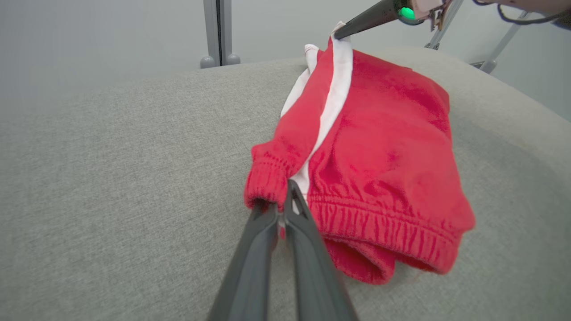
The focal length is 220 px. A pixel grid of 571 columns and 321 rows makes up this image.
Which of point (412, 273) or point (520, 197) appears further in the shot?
point (520, 197)

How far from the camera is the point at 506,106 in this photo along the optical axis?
0.34 metres

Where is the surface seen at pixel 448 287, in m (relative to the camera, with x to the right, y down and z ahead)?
(0.110, 0.079, 0.143)

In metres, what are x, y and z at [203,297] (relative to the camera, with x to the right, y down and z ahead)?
(-0.044, 0.068, 0.115)

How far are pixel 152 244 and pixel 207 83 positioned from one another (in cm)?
20.6

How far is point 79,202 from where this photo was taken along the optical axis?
0.451 ft

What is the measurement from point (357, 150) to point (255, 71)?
0.22 meters

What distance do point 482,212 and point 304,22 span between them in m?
0.67

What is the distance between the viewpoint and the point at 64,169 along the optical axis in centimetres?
15.3

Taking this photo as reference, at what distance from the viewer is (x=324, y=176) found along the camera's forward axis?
0.13m

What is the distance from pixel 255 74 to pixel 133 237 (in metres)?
0.24

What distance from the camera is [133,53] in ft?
1.58

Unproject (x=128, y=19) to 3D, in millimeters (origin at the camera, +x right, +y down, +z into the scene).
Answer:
(-326, -316, 435)

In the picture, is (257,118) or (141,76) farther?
(141,76)

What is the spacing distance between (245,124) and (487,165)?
260 mm

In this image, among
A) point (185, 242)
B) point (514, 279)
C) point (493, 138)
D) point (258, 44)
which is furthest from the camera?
point (258, 44)

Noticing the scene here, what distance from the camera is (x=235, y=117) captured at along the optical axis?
0.716 ft

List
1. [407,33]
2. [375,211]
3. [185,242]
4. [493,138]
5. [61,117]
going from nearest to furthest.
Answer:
[375,211] → [185,242] → [61,117] → [493,138] → [407,33]

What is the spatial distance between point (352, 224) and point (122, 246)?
131 mm

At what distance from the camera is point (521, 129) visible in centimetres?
29.9

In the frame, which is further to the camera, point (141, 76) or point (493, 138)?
point (141, 76)

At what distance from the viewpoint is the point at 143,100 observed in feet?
0.74

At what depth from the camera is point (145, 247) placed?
12.6 centimetres
